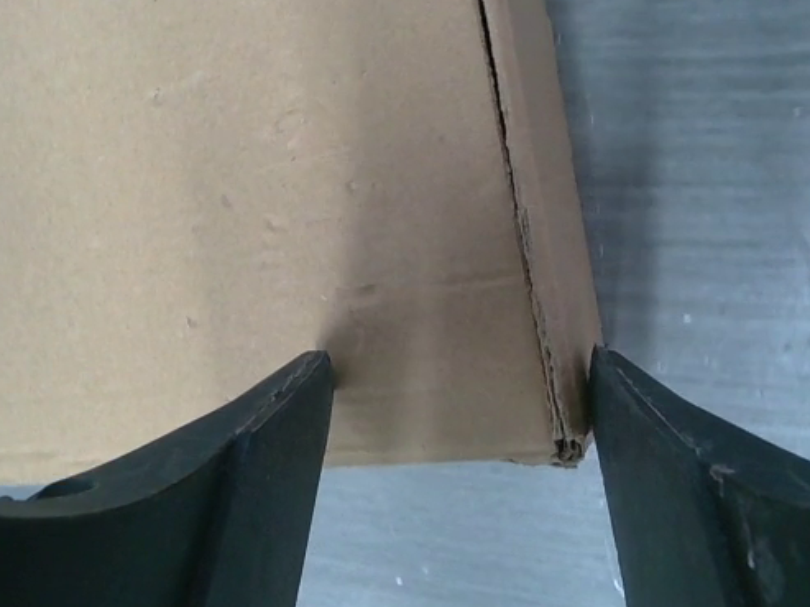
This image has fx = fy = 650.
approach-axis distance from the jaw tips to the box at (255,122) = 0.042 m
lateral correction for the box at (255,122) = Left
